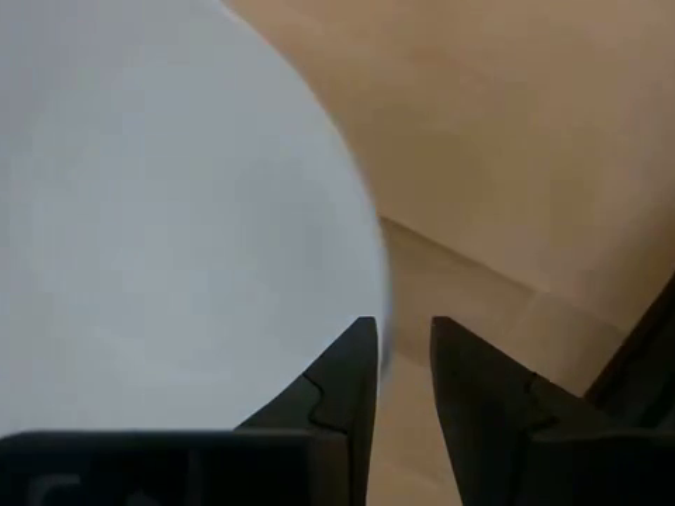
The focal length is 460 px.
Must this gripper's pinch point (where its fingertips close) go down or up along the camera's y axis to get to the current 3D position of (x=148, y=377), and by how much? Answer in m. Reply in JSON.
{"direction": "down", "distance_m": 0.030}

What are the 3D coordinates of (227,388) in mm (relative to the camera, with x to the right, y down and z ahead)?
(-42, 52, 177)

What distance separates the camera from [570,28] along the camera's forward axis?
126 millimetres

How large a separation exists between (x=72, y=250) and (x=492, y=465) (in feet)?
0.538

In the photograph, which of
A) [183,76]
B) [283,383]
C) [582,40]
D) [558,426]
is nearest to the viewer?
[558,426]

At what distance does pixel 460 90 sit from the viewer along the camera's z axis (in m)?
0.136

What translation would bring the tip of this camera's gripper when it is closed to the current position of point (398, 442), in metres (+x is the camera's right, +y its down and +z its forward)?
(0.006, 0.054, 0.067)

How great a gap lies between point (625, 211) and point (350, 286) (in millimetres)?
91

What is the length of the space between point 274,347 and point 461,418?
0.096 meters

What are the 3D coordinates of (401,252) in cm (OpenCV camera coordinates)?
(2.2, 0.0, 15.3)

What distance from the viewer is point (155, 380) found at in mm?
183

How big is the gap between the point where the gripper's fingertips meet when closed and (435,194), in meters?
0.055

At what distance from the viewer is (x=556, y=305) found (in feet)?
0.488

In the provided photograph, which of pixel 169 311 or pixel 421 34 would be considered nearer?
pixel 421 34

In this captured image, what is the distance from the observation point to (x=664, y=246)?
5.39 inches

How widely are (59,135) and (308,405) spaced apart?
0.148 metres

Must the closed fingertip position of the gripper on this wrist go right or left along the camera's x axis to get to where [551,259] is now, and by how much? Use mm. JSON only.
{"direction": "right", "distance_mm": 52}

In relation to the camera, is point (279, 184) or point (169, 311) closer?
point (279, 184)

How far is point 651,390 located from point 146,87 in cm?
19.1

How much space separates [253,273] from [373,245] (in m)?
0.044

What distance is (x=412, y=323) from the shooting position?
16.0 centimetres

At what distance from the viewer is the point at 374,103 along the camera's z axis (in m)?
0.142

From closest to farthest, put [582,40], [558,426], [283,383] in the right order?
1. [558,426]
2. [582,40]
3. [283,383]

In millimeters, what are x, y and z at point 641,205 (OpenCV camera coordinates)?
(95, -15, 135)

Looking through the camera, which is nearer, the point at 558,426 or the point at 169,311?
the point at 558,426

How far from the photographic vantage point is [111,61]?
0.152m

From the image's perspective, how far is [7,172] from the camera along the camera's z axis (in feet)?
0.559
